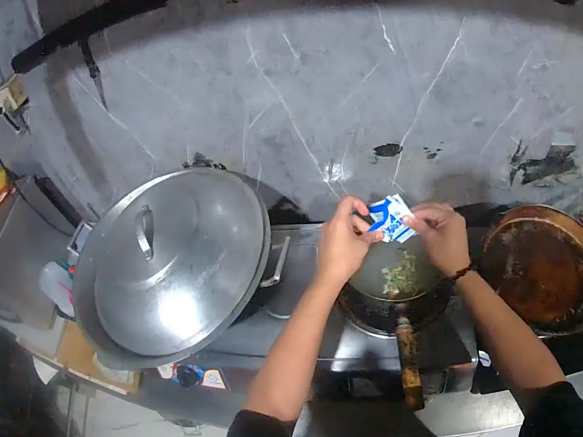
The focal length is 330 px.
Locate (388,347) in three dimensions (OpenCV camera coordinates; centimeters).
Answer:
(16.0, 22.8, 52.5)

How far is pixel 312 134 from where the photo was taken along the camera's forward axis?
2.027ft

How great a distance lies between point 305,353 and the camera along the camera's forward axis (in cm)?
38.6

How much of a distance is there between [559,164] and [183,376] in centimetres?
94.7

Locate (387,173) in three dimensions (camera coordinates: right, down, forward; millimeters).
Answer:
(203, -95, 675)

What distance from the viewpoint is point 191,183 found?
2.165ft

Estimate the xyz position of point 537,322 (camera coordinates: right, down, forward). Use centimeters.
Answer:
(42.7, 19.6, 44.4)

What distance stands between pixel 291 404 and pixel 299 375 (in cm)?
3.9

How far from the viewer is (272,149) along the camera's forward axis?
0.665 m

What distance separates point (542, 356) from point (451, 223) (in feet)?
0.732

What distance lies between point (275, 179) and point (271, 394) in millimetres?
489

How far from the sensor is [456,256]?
1.317 ft

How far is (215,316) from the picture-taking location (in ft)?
1.592

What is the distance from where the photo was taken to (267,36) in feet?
1.544

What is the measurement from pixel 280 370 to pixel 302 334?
0.053 m

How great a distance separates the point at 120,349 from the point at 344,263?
422 millimetres

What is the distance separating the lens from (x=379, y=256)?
1.873ft

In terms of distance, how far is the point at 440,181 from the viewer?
672 mm
